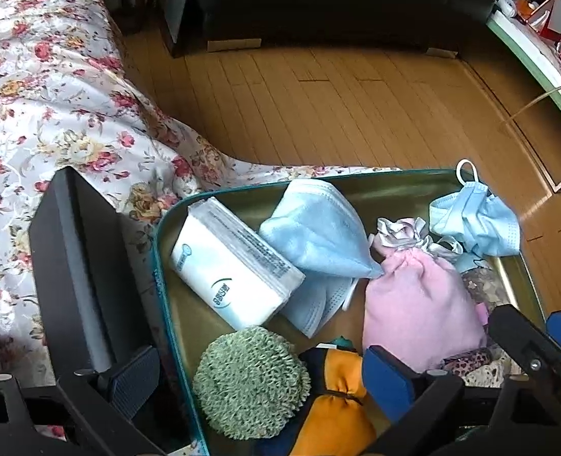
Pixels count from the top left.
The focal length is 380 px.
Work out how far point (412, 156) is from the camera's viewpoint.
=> I'd say 0.894 meters.
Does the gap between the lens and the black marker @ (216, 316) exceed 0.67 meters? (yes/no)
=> I can't spot any black marker.
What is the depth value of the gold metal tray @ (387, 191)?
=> I'd say 0.309 meters.
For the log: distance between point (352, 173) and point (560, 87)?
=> It comes to 1.000 meters.
